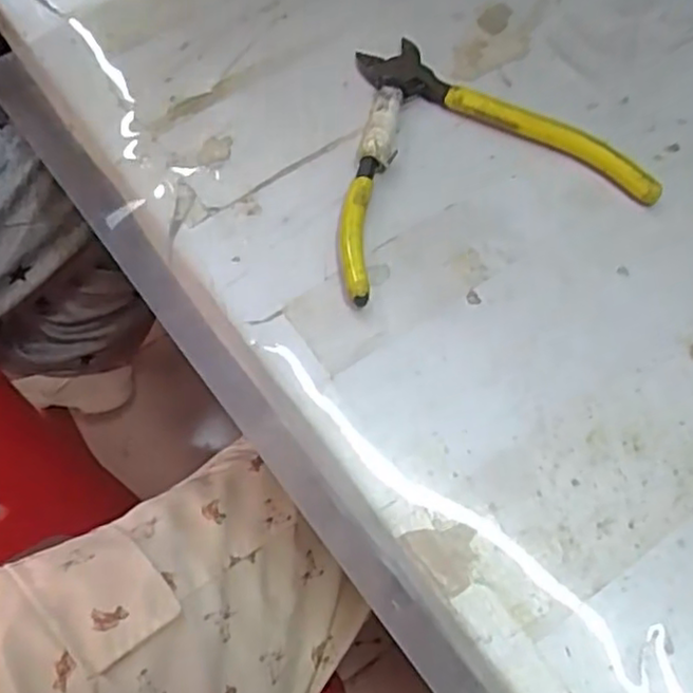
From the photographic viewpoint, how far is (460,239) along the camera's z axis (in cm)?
29.8

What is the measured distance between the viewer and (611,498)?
238mm

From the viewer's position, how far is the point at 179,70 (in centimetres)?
37.5

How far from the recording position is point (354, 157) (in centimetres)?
32.5

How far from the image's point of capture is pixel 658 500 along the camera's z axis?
23.5cm

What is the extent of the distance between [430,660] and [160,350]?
94.3cm

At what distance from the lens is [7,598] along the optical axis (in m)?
0.43

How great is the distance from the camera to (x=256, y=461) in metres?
0.53

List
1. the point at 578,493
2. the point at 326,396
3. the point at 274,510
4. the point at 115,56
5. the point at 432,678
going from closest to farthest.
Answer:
the point at 432,678 < the point at 578,493 < the point at 326,396 < the point at 115,56 < the point at 274,510

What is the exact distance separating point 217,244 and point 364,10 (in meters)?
0.18

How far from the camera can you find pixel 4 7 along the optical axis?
416 millimetres

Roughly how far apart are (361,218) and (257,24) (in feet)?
0.52

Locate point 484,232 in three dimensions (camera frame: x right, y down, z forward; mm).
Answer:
(57, -47, 298)

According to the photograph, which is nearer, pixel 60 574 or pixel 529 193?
pixel 529 193

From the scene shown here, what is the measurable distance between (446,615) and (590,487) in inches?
2.52

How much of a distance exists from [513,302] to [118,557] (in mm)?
302

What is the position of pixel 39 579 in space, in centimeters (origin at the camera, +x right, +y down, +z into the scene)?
(-18.5, 14.1, 43.5)

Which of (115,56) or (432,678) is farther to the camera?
(115,56)

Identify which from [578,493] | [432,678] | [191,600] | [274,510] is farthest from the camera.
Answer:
[274,510]

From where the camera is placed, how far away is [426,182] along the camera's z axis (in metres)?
0.32

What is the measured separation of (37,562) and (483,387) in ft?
1.09

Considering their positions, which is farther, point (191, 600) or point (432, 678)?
point (191, 600)

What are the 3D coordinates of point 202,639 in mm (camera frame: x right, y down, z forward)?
(-84, 171, 422)
